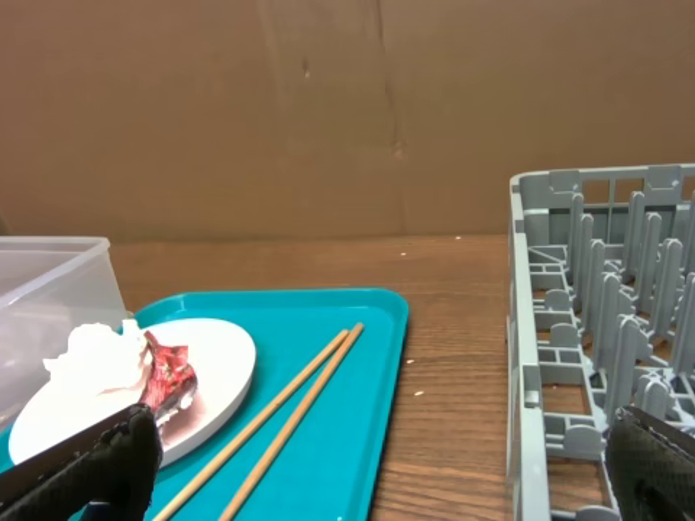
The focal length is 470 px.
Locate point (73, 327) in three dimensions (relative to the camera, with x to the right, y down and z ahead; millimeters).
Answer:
(-256, 63, 458)

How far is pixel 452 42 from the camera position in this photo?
0.516m

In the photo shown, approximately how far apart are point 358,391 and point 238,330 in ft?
0.442

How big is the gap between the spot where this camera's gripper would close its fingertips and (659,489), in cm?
5.0

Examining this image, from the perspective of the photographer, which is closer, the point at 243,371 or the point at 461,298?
the point at 243,371

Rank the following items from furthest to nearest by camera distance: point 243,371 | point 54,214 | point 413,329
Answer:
point 54,214
point 413,329
point 243,371

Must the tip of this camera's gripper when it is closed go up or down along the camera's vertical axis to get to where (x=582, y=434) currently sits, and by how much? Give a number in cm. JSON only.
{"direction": "down", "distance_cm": 6.7}

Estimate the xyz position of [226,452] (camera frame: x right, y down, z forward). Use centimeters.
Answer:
(-8.3, 13.3, 33.1)

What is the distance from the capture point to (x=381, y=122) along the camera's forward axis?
22.81 inches

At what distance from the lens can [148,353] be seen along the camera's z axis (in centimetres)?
42.5

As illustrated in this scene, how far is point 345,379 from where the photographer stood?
38.6cm

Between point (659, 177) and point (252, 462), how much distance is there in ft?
1.469

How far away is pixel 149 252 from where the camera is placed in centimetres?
74.3

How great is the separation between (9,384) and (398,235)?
17.49 inches

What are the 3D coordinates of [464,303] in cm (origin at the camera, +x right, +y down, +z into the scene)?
(11.8, 4.3, 46.7)

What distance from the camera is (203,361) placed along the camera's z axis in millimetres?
436

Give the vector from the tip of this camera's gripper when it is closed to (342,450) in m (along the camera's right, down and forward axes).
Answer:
(-0.010, 0.096, 0.227)

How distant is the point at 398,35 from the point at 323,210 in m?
0.245

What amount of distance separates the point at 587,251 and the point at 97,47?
666 millimetres

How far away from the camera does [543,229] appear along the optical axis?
1.562ft

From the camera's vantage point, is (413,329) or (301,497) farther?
(413,329)

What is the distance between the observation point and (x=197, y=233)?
0.747 metres

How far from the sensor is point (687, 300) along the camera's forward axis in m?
0.285

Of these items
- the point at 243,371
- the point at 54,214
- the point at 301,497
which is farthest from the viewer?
the point at 54,214

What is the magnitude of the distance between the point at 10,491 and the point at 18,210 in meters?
0.968

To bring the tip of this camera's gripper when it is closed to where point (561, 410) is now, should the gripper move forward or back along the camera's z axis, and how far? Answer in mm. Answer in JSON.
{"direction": "forward", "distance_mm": 224}
